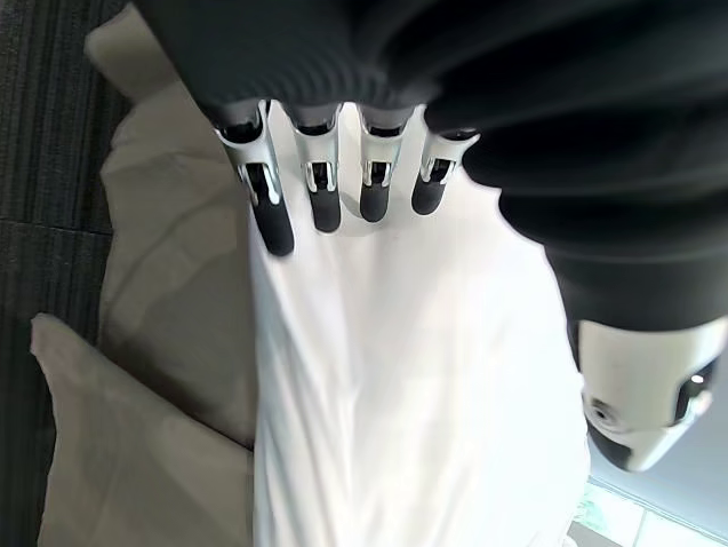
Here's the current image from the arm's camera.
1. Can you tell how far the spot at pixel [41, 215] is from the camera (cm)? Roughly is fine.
The camera is 55 cm from the spot at pixel [41, 215].
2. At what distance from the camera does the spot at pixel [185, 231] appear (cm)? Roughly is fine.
Maybe 28 cm.
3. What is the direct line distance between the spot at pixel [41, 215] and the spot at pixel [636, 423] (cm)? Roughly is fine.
It comes to 73 cm.
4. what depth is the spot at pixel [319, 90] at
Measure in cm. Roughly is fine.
I'd say 7 cm.
